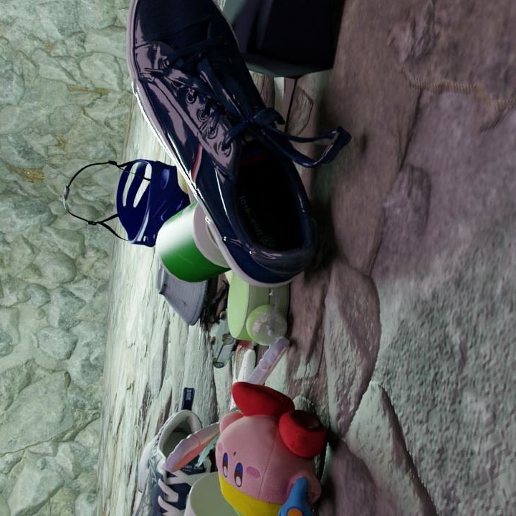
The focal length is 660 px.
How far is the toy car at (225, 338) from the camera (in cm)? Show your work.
Edges: (222, 317), (225, 366)
True size across the view ≈ 5.7 cm
Size in the image = √((225 - 222)² + (366 - 317)²) = 49 px
Distance from the camera = focal length · true size / size in the image = 660 · 5.7 / 49 = 76.8 cm
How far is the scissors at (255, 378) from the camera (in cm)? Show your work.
Edges: (286, 337), (172, 471)
True size across the view ≈ 16.3 cm
Size in the image = √((286 - 172)² + (471 - 337)²) = 176 px
Distance from the camera = focal length · true size / size in the image = 660 · 16.3 / 176 = 61.1 cm
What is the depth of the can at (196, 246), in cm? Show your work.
Edges: (173, 215), (204, 280)
True size across the view ≈ 8.3 cm
Size in the image = √((204 - 173)² + (280 - 215)²) = 72 px
Distance from the camera = focal length · true size / size in the image = 660 · 8.3 / 72 = 76.1 cm
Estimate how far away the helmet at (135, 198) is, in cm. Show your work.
Edges: (62, 202), (189, 202)
True size across the view ≈ 23.0 cm
Size in the image = 189 - 62 = 127 px
Distance from the camera = focal length · true size / size in the image = 660 · 23.0 / 127 = 119.5 cm
